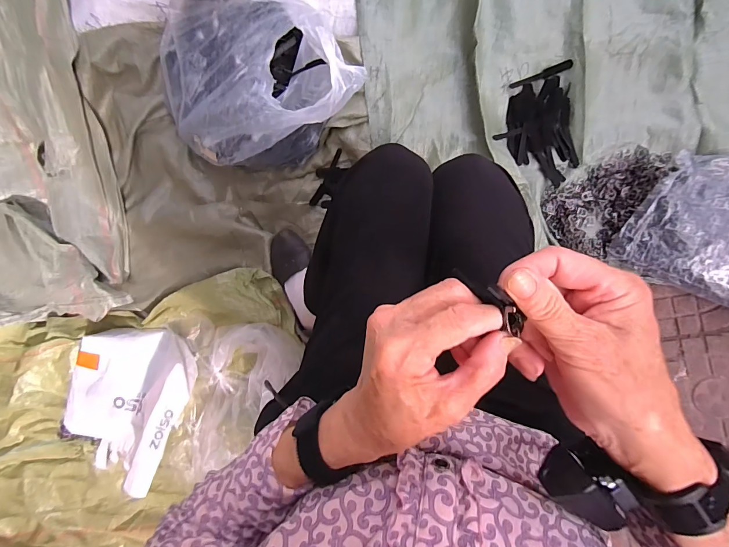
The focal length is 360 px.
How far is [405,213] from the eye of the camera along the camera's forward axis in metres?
0.404

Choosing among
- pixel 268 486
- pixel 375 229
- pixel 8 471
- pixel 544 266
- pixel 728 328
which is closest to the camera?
pixel 544 266

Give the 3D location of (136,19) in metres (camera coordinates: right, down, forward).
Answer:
(-0.500, -0.557, 0.780)

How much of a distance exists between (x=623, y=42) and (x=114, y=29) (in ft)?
3.410

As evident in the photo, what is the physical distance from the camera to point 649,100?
67.9cm

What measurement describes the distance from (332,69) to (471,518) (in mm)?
529

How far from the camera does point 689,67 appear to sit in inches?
25.74

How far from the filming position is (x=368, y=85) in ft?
2.306

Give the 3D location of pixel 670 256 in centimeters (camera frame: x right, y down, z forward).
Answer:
(55.1, -3.0, 64.1)

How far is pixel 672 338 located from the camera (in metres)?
0.692

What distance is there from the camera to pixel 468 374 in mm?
211

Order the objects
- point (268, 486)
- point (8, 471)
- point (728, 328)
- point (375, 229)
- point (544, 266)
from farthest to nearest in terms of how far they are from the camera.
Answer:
1. point (8, 471)
2. point (728, 328)
3. point (375, 229)
4. point (268, 486)
5. point (544, 266)

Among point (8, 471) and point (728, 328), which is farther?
point (8, 471)

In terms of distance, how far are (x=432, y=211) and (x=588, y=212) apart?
471mm

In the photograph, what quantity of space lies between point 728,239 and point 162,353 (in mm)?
1097

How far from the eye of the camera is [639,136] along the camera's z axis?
26.79 inches

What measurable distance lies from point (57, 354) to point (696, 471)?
1.102 meters

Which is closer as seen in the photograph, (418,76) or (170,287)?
(418,76)

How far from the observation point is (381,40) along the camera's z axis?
2.321 ft

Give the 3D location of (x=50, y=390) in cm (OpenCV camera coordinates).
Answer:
(-73.7, 27.5, 83.6)

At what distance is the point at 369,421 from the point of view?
0.227 metres

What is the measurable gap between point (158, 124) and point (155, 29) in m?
0.203

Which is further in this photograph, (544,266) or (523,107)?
(523,107)
